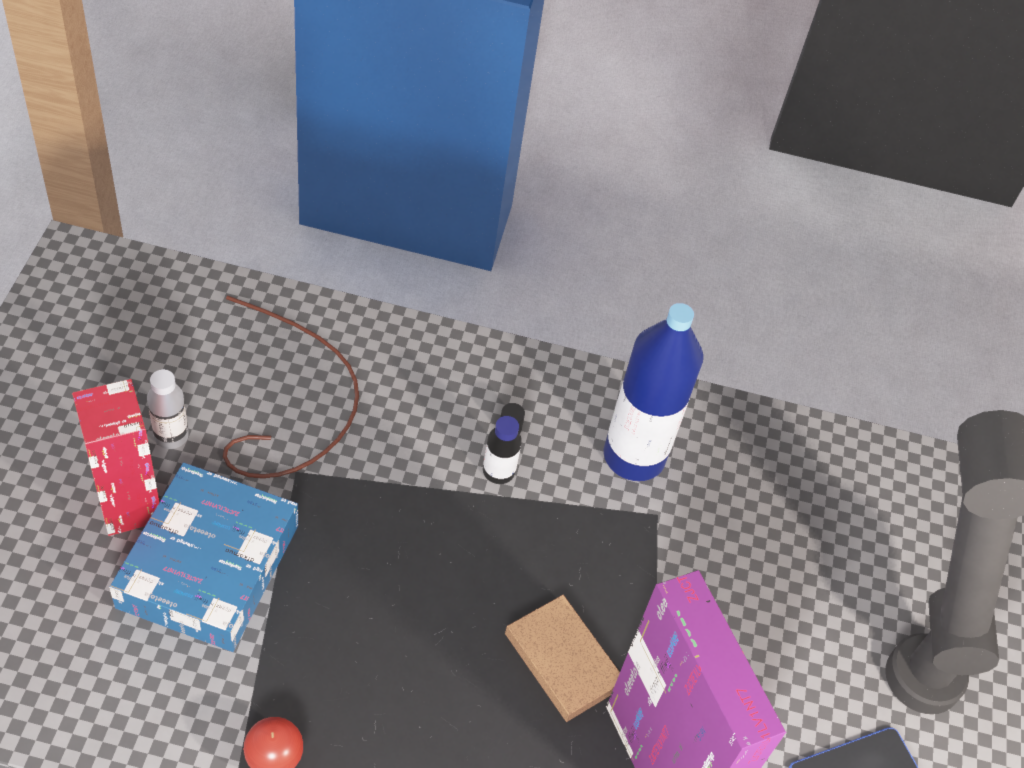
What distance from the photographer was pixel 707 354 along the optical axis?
3.126 m

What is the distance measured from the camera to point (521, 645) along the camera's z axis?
67.00 inches

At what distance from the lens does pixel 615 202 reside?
3371 mm

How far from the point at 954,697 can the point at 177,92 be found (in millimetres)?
2459

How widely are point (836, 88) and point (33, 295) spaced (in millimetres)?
2085

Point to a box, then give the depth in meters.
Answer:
(205,556), 1.688 meters

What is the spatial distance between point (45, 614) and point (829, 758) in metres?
0.963

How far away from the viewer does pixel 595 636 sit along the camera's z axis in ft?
5.726

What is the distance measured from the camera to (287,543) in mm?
1766

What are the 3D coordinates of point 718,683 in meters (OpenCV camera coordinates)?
(0.204, 0.296, 1.376)

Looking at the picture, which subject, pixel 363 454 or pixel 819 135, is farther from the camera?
pixel 819 135

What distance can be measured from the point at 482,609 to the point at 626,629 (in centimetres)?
18.4

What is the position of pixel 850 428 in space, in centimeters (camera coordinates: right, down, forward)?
(48.2, 6.3, 198.0)

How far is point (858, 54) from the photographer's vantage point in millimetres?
3247

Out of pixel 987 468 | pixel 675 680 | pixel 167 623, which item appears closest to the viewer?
pixel 987 468

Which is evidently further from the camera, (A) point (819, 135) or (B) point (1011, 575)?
(A) point (819, 135)

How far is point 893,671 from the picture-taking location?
1.729m

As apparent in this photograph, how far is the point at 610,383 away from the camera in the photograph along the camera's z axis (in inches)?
77.98
